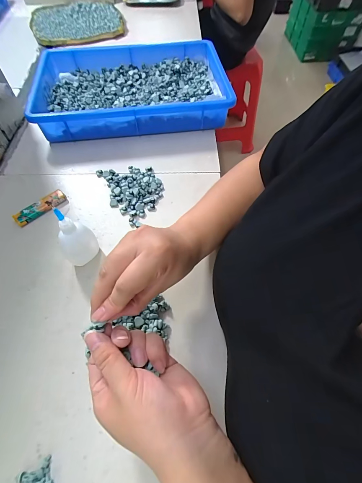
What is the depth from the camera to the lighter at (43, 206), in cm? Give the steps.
Opposite edges: (15, 222), (64, 194)
Real size across the view ≈ 8.7 cm
Apparent size = √((64 − 15)² + (222 − 194)²) = 56 px
Focal length ≈ 250 px
Distance = focal length × real size ÷ apparent size = 250 × 8.7 ÷ 56 = 38.8 cm
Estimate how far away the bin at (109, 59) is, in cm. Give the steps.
Opposite edges: (25, 108), (235, 93)
Real size across the view ≈ 42.6 cm
Apparent size = √((235 − 25)² + (108 − 93)²) = 211 px
Distance = focal length × real size ÷ apparent size = 250 × 42.6 ÷ 211 = 50.5 cm
